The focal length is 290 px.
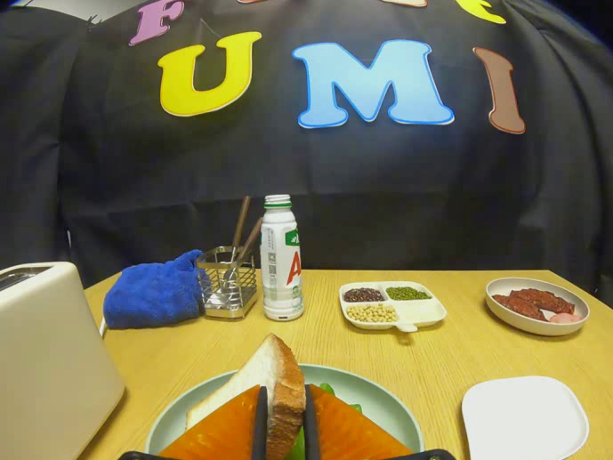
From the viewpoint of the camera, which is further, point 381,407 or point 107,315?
point 107,315

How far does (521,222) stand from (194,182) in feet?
2.993

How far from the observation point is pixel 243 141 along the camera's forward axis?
710 mm

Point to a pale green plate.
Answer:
(398, 414)

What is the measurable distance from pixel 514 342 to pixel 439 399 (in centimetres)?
19.3

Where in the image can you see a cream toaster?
[6,374]

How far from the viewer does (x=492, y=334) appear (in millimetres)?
349

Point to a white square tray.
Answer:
(522,427)

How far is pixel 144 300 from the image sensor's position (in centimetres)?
40.2

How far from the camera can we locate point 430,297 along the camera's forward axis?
48.7 centimetres

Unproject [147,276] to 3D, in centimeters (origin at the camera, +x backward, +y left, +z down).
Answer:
(-48.3, 29.8, 9.1)

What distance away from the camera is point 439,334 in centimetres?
37.1

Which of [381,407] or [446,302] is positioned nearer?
[381,407]

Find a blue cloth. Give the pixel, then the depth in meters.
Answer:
(153, 291), 0.423 meters

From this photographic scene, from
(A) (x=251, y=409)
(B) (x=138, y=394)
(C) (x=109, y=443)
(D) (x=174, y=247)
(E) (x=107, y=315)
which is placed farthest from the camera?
(D) (x=174, y=247)

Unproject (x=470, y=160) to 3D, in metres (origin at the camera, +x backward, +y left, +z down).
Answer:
(-0.640, -0.413, -0.217)

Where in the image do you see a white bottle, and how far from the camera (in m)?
[281,258], 0.428 m

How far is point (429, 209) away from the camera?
676 mm

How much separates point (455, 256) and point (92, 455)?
0.830 meters

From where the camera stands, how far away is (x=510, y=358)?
28.1 centimetres

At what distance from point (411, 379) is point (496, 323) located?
0.748 ft

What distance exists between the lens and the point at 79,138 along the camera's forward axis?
0.753m
